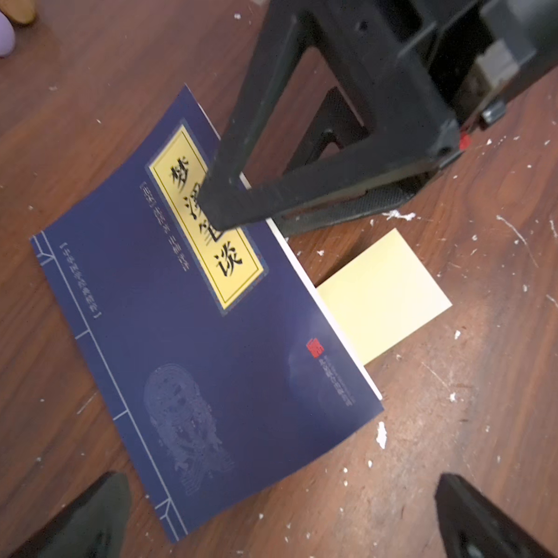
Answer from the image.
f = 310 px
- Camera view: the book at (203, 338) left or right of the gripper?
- left
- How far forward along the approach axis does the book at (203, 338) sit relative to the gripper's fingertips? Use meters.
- 0.071 meters
